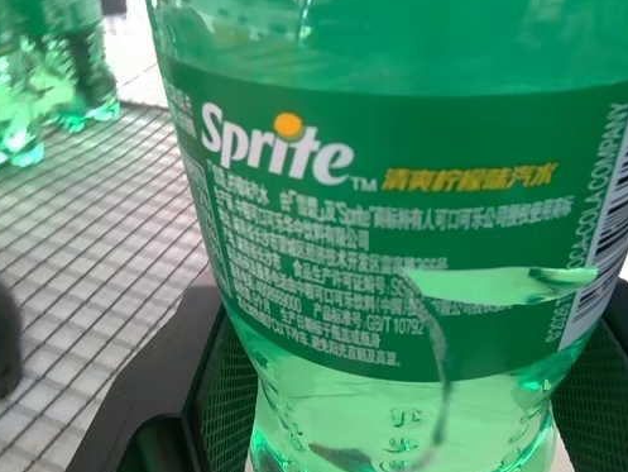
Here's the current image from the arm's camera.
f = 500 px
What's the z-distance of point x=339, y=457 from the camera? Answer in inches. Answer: It's 2.9 inches away.
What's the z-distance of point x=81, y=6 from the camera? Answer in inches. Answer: It's 13.0 inches away.
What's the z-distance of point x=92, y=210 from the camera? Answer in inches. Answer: It's 12.1 inches away.
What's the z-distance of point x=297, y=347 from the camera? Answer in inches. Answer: It's 2.4 inches away.
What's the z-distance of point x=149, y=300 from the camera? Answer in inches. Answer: It's 9.8 inches away.
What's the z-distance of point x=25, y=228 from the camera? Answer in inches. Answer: It's 11.5 inches away.
